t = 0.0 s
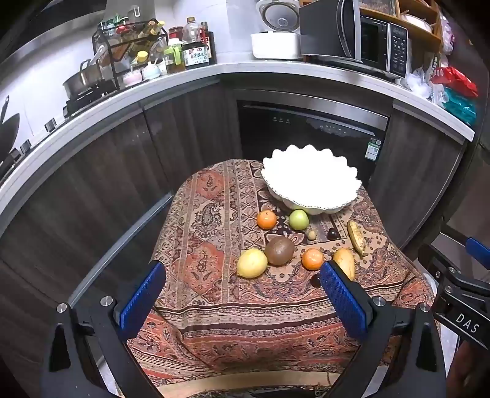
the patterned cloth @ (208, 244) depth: 42.5 centimetres
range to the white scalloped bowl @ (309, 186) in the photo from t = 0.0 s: 53.3 centimetres
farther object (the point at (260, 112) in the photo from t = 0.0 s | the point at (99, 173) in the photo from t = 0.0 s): the point at (260, 112) in the photo from t = 0.0 s
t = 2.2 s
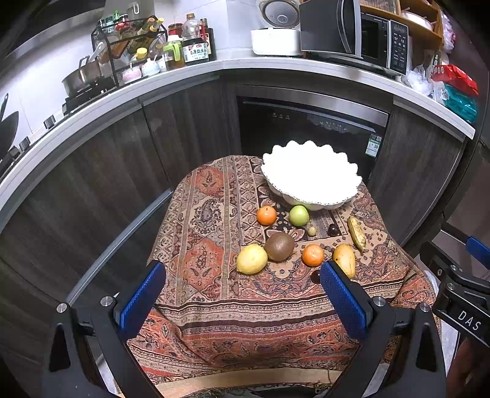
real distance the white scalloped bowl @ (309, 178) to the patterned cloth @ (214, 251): 35.4 centimetres
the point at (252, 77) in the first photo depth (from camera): 59.2 centimetres
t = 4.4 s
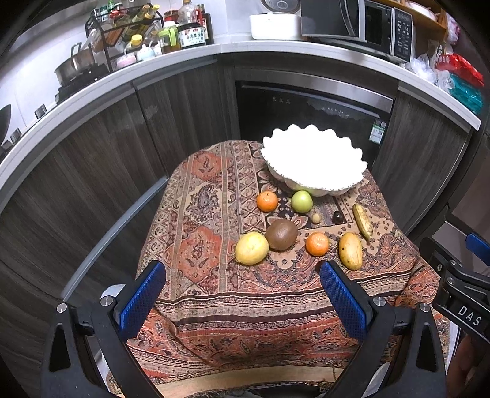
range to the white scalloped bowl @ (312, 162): 51.1 centimetres
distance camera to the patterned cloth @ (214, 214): 42.6 centimetres
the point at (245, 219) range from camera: 40.9 centimetres
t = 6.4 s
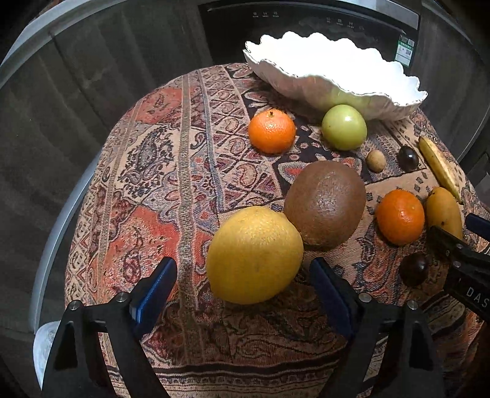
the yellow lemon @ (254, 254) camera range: 9.0 centimetres
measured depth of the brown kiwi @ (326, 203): 10.6 centimetres
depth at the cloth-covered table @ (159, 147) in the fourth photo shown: 21.4 centimetres
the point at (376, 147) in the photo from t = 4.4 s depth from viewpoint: 51.6 centimetres
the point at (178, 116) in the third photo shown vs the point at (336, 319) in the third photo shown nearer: the point at (336, 319) in the third photo shown
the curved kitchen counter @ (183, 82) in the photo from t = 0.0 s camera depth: 48.0 centimetres
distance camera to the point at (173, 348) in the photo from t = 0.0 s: 24.3 centimetres
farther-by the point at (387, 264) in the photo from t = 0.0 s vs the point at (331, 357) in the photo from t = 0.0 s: 10.0 centimetres
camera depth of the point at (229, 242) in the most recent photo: 9.5 centimetres
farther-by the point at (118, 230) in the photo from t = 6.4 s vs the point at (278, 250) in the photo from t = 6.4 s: 7.3 centimetres
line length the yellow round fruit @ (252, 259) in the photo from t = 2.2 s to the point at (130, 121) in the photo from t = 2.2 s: 47.4 centimetres
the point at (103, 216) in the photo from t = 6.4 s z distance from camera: 17.7 centimetres
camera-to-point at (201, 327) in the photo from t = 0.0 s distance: 29.2 centimetres
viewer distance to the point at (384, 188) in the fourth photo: 14.8 centimetres
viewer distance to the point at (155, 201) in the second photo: 61.6 centimetres
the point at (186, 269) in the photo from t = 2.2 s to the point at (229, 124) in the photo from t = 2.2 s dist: 66.8 centimetres
